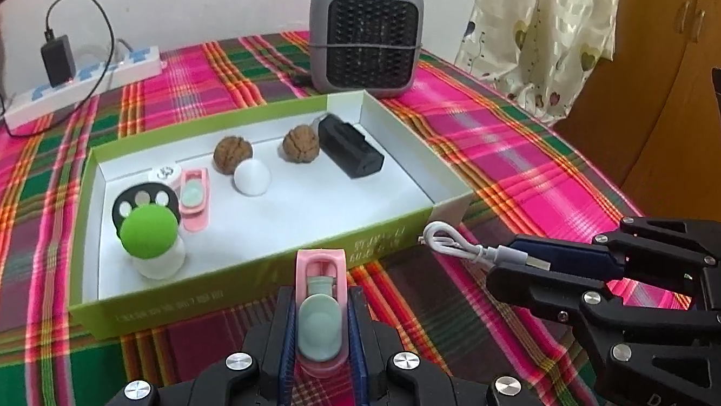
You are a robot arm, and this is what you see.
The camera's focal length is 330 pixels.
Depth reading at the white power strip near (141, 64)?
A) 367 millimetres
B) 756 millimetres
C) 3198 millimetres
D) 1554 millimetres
A
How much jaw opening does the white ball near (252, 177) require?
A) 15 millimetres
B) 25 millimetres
B
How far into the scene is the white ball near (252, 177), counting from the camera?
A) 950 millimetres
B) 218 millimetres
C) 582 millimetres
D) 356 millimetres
B
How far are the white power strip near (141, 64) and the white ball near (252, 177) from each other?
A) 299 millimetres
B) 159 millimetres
A
